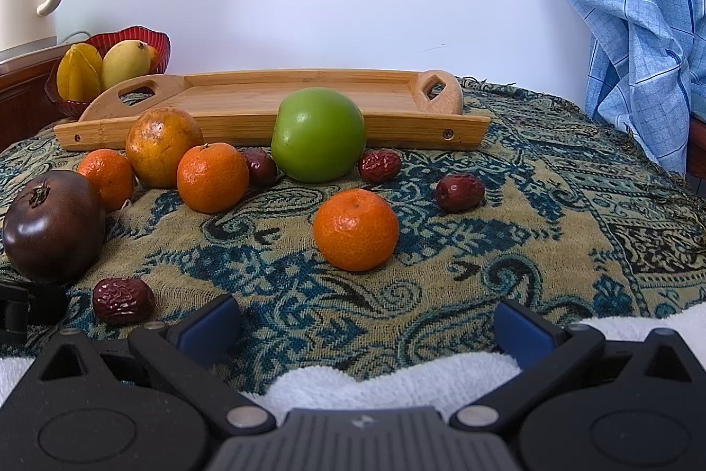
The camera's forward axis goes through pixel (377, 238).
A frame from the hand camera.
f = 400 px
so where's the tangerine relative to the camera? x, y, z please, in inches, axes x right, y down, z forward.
[-0.1, 0.3, 6.4]
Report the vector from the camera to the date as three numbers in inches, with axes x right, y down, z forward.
[-3.8, 1.4, 5.3]
